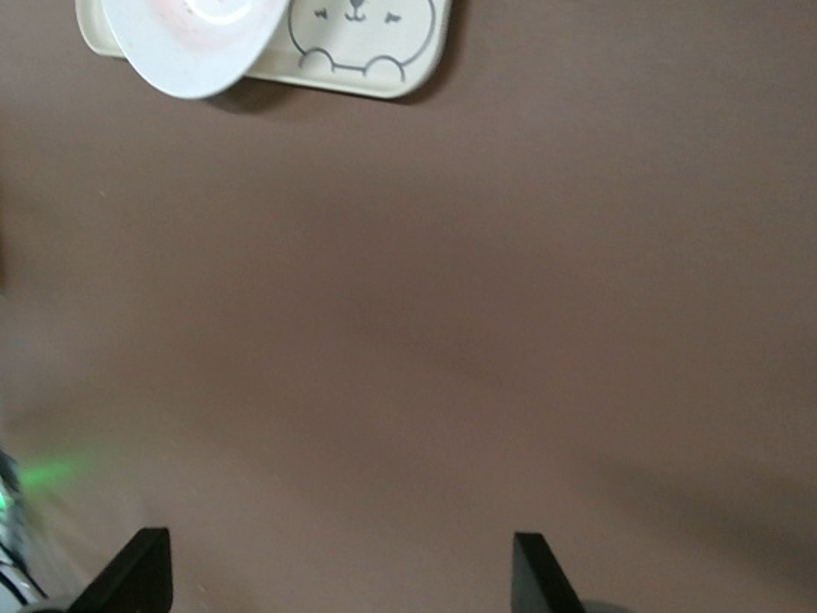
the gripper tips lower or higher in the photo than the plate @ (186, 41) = Lower
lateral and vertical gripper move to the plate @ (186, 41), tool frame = Left by 13.4 cm, up by 24.6 cm
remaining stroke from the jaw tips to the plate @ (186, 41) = 29.8 cm
